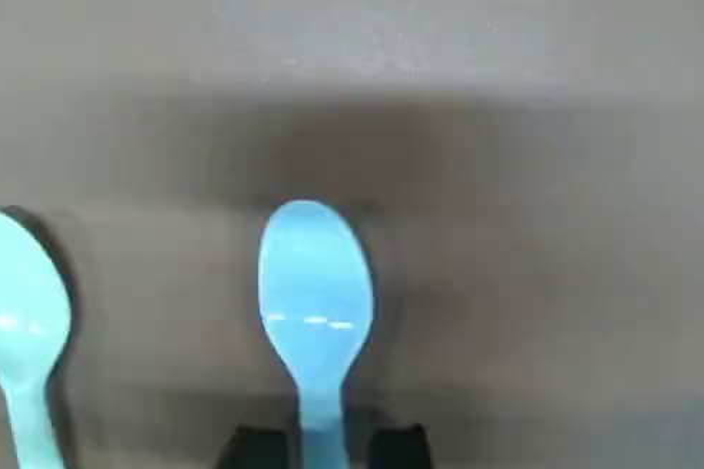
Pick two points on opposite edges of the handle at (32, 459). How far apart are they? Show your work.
True span ≈ 1.4 cm
Opposite edges: (17, 463), (59, 452)
Span in pixels = √((59 - 17)² + (463 - 452)²) = 43 px
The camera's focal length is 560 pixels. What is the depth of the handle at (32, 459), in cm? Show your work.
Depth = focal length × true span / span in pixels = 560 × 1.4 / 43 = 18.2 cm
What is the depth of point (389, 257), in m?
0.158
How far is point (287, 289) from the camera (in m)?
0.152
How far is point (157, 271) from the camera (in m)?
0.162
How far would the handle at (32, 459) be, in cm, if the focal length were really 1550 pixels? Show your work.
Depth = focal length × true span / span in pixels = 1550 × 1.4 / 43 = 50.5 cm
